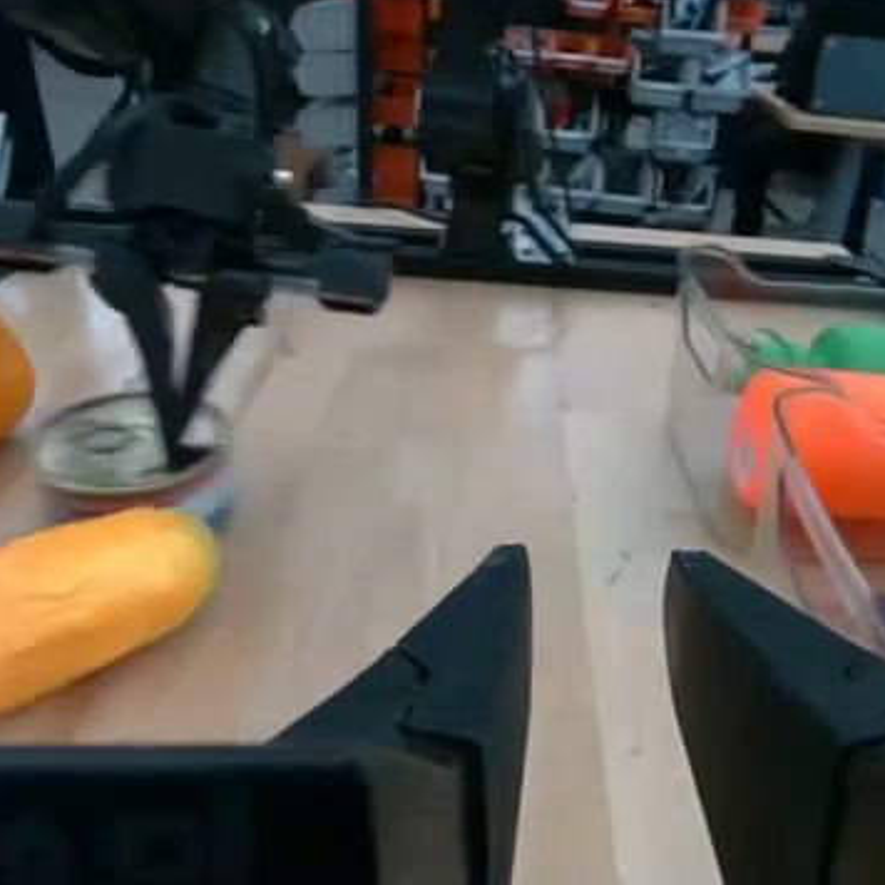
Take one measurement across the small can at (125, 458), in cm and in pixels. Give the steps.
Real size ≈ 8.4 cm
Opposite edges: (35, 454), (226, 463)
Size in the image = √((226 - 35)² + (463 - 454)²) = 191 px
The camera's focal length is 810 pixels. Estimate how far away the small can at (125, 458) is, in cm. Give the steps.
Depth = focal length · real size / size in the image = 810 · 8.4 / 191 = 35.6 cm
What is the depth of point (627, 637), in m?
0.341
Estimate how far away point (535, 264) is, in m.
0.664
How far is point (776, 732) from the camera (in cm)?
6.9
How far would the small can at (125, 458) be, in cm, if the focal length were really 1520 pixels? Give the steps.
Depth = focal length · real size / size in the image = 1520 · 8.4 / 191 = 66.8 cm
